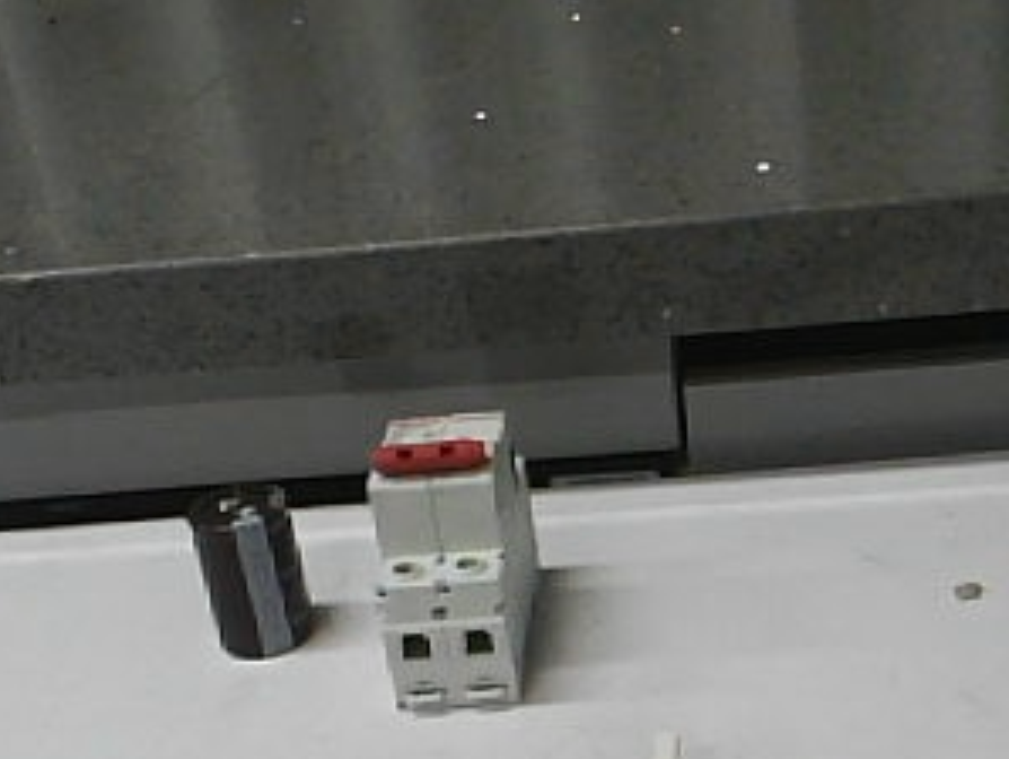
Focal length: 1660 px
- Measure the width of the dark cylinder at (245, 526) from the image. Tell me briefly.
- It measures about 28 millimeters.
